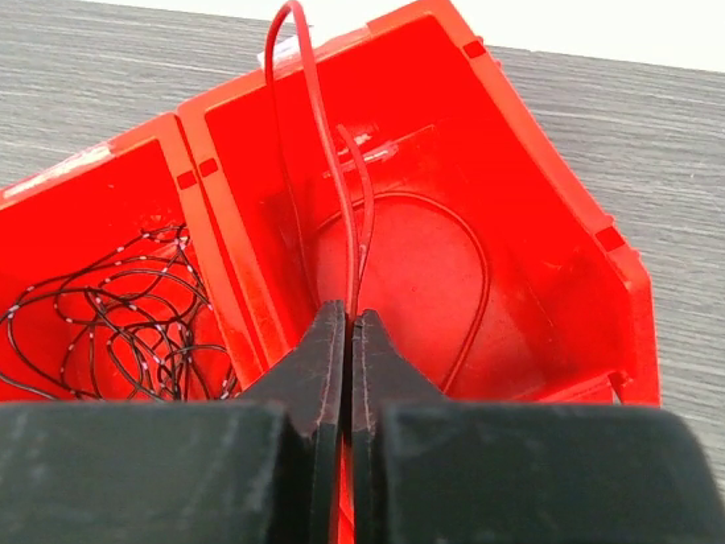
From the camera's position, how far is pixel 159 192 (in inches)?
8.92

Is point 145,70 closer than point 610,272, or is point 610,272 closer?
point 610,272

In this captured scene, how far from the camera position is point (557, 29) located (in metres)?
0.29

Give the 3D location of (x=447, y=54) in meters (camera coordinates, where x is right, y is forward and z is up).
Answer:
(0.034, 0.204, 0.087)

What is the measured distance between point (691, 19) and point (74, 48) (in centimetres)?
37.7

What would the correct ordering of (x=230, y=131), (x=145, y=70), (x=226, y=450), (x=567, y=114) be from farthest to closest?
(x=145, y=70) → (x=567, y=114) → (x=230, y=131) → (x=226, y=450)

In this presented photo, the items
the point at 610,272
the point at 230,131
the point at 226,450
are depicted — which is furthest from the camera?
the point at 230,131

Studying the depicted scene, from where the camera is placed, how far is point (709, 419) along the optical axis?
214 mm

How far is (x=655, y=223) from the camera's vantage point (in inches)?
9.59

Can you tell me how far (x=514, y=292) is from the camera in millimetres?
238

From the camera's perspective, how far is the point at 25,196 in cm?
19.7

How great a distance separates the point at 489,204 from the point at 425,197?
0.03m

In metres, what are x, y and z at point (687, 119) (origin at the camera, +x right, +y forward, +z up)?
(0.164, 0.258, 0.077)

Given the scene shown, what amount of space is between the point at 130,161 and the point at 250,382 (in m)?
0.11

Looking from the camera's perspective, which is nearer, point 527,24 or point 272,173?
point 272,173

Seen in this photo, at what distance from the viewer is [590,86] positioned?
27.2 cm

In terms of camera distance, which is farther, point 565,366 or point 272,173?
point 272,173

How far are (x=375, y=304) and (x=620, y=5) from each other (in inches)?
8.70

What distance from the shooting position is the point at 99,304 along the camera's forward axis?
253mm

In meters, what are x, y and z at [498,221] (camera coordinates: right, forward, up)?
(0.063, 0.238, 0.023)

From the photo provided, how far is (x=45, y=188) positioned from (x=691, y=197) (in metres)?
0.28

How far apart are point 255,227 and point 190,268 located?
0.224ft

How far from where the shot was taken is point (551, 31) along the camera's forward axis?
0.957 ft
